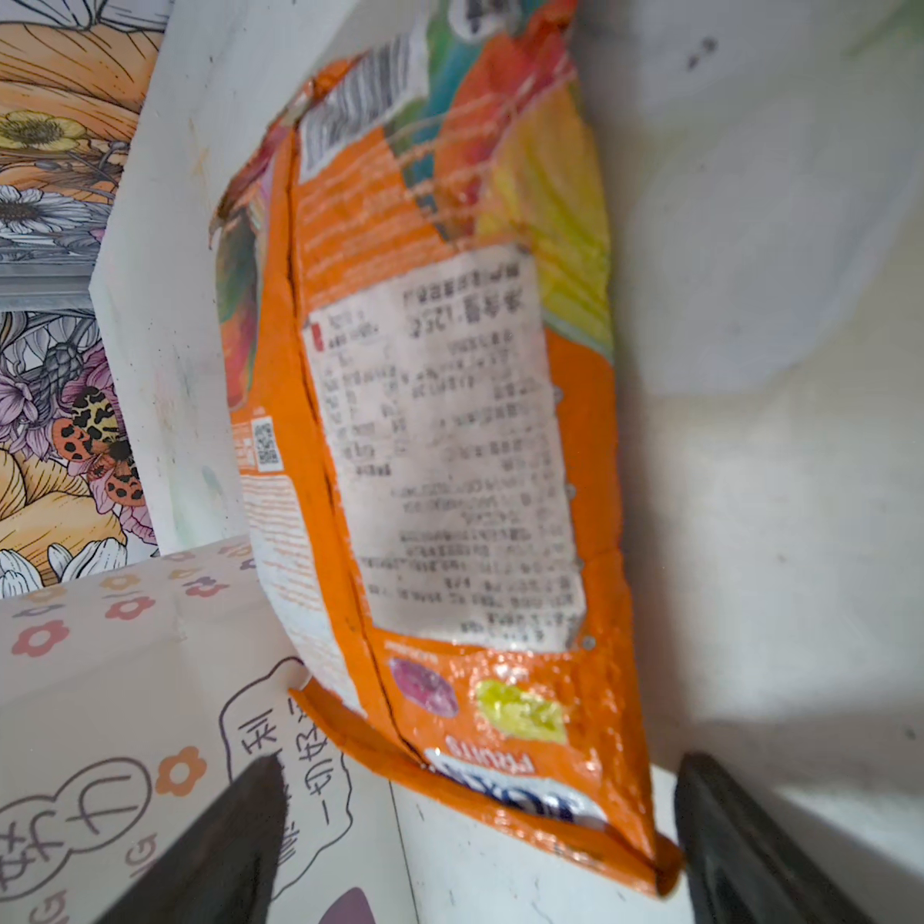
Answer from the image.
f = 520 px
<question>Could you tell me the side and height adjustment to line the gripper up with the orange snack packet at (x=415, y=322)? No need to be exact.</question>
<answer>left 9 millimetres, then up 73 millimetres</answer>
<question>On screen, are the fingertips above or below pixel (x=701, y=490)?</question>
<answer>below</answer>
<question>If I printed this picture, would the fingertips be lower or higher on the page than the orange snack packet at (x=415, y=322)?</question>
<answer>lower</answer>
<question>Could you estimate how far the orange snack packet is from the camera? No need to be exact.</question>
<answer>82 millimetres</answer>
